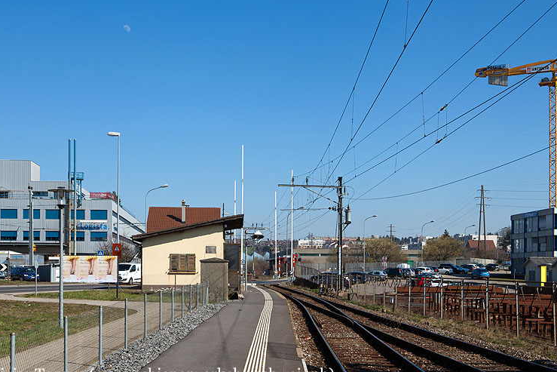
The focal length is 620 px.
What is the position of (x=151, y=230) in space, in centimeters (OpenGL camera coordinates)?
(-916, -320, -4485)

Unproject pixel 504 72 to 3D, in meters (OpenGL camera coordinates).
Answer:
(27.03, 13.51, -74.83)

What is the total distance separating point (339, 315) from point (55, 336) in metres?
17.2

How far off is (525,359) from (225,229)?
26567mm

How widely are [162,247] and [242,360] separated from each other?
25169 millimetres

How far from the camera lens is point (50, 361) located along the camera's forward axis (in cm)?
1138

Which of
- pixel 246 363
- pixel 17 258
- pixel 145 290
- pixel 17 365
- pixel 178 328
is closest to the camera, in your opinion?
pixel 17 365

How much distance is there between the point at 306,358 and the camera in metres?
15.1

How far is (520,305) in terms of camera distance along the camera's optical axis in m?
30.6

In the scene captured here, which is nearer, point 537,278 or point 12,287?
point 12,287

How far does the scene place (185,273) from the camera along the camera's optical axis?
1493 inches

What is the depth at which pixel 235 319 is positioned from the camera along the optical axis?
2349 centimetres

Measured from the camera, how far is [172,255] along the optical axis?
38056mm

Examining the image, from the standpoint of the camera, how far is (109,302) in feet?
95.9

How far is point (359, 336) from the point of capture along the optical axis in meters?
20.4

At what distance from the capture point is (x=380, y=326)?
24.1m

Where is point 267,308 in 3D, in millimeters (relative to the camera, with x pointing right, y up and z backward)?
(-549, -5894, -30235)

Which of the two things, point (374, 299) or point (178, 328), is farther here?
point (374, 299)

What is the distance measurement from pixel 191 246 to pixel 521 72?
180ft

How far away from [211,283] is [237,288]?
441 centimetres

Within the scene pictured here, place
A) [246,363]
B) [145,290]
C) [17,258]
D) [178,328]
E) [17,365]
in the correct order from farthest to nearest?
1. [17,258]
2. [145,290]
3. [178,328]
4. [246,363]
5. [17,365]

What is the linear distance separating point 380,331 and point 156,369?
10.5m

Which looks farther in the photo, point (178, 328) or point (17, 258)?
point (17, 258)
